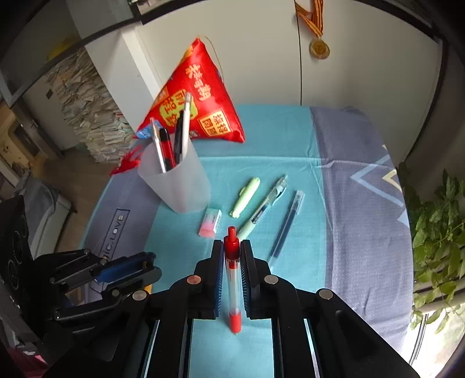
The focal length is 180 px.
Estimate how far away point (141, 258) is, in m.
0.15
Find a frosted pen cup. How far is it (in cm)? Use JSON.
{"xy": [183, 187], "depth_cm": 20.6}
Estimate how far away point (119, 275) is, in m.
0.13
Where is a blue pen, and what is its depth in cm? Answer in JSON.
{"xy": [299, 196], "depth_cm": 23.2}
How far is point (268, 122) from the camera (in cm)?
33.3
